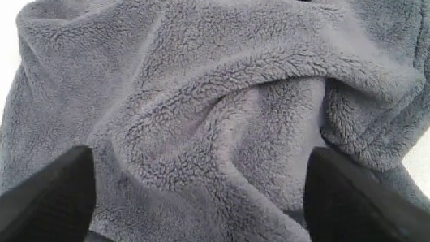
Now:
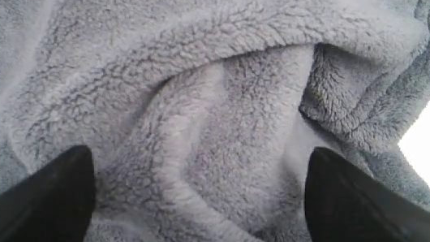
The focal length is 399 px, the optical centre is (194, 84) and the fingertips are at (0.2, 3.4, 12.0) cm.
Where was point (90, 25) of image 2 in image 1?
[170, 64]
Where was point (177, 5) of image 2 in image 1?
[228, 50]
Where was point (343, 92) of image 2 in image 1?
[354, 121]
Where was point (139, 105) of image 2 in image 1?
[201, 116]
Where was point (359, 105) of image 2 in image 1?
[367, 131]
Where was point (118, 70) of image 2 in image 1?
[189, 89]
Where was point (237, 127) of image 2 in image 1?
[267, 131]
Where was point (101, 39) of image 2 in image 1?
[178, 73]
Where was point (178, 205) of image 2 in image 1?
[228, 175]
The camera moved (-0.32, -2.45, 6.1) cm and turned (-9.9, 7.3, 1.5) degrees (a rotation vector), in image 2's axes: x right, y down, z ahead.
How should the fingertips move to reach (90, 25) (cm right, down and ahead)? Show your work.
Match in image 1: (170, 64)
Lens distortion: small
With the camera's turn undone = (170, 64) rotated by (9.9, -7.3, -1.5) degrees = (115, -6)
Disparity in y = -6 - 25 = -31 px
Pixels from centre = -6 - 84 = -90 px
Depth = (focal length * move down - pixels from centre * move ahead) / disparity = (399 * (-2.45) - (-90) * 6.1) / (-31) = (-977.55 - (-549)) / (-31) = -428.55 / (-31) = 13.8 cm
Right of the camera = (x - centre x) * depth / focal length = (90 - 194) * 13.8 / 399 = -3.6 cm
Down from the camera = (y - centre y) * depth / focal length = (25 - 84) * 13.8 / 399 = -2.0 cm
Offset = (right, down, depth) - fingertips = (-3.6, -2.0, 13.8) - (0.2, 3.4, 12.0) = (-3.8, -5.4, 1.8) cm
Is that point where the fingertips would close? no
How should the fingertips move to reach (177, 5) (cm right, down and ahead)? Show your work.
Match in image 1: (228, 50)
Lens distortion: small
With the camera's turn undone = (228, 50) rotated by (9.9, -7.3, -1.5) degrees = (175, -21)
Disparity in y = -21 - 5 = -26 px
Pixels from centre = -21 - 84 = -105 px
Depth = (focal length * move down - pixels from centre * move ahead) / disparity = (399 * (-2.45) - (-105) * 6.1) / (-26) = (-977.55 - (-640.5)) / (-26) = -337.05 / (-26) = 13.0 cm
Right of the camera = (x - centre x) * depth / focal length = (177 - 194) * 13.0 / 399 = -0.6 cm
Down from the camera = (y - centre y) * depth / focal length = (5 - 84) * 13.0 / 399 = -2.6 cm
Offset = (right, down, depth) - fingertips = (-0.6, -2.6, 13.0) - (0.2, 3.4, 12.0) = (-0.8, -6.0, 1.0) cm
Is that point where the fingertips would close? no
